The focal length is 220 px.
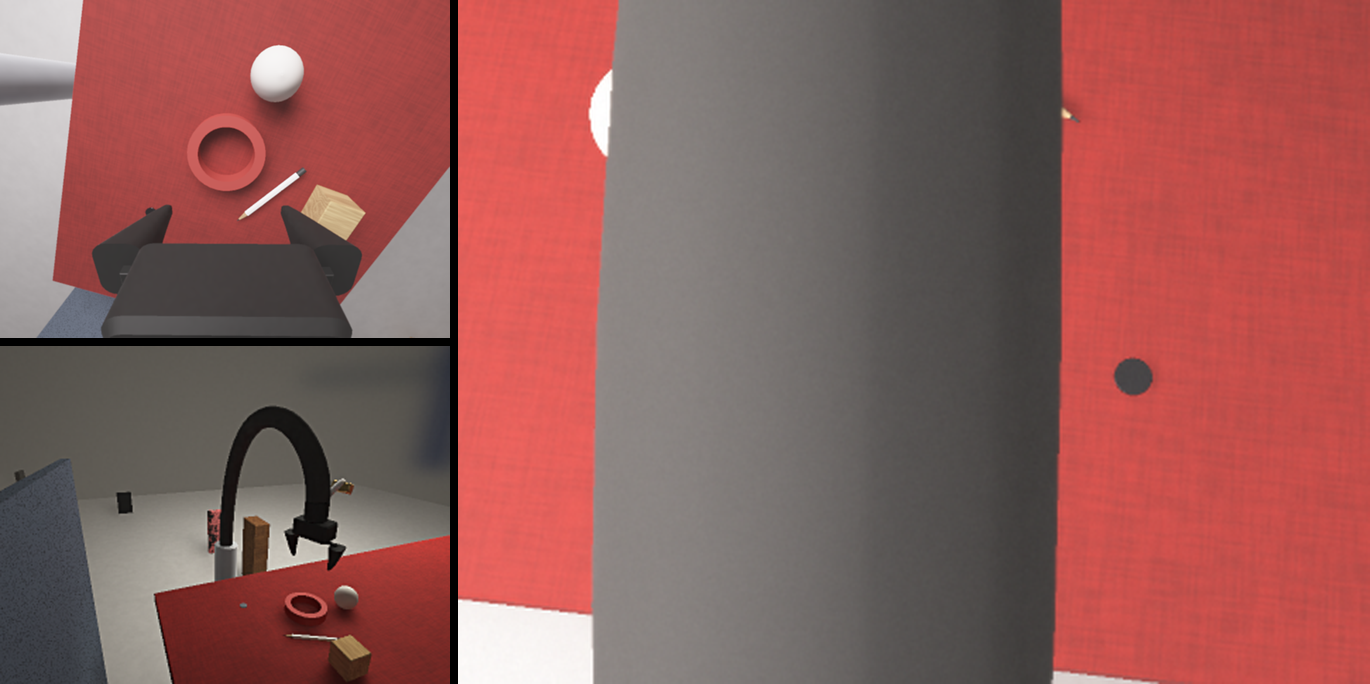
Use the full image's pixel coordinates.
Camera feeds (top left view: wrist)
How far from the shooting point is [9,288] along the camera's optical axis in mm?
1431

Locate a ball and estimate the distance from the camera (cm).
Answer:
[277, 73], 22.4 cm

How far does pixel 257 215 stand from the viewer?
352mm

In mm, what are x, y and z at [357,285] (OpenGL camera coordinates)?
(807, -712, -1349)

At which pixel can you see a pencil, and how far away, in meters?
[273,192], 0.328 meters

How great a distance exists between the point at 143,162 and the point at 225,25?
0.691 ft

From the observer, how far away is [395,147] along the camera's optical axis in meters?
0.31

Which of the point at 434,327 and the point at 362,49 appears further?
the point at 434,327

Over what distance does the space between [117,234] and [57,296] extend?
185.9 cm

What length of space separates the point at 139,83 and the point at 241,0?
0.16m

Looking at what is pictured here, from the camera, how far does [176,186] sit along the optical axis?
0.34 m

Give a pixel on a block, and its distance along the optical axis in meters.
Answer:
(333, 211), 0.288 meters

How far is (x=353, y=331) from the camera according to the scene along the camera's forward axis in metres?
1.50

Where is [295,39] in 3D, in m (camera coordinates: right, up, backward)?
(0.084, 0.155, -0.263)

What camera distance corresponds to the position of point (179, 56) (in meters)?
0.27

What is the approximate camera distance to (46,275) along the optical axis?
1.38 metres

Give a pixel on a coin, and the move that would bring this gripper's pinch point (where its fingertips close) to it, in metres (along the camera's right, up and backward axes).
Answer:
(149,210), offset (-0.122, -0.032, -0.171)

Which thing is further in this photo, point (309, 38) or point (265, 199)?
point (265, 199)

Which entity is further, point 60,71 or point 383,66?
point 60,71

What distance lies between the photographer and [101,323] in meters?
0.52

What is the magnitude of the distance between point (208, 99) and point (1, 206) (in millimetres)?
1536
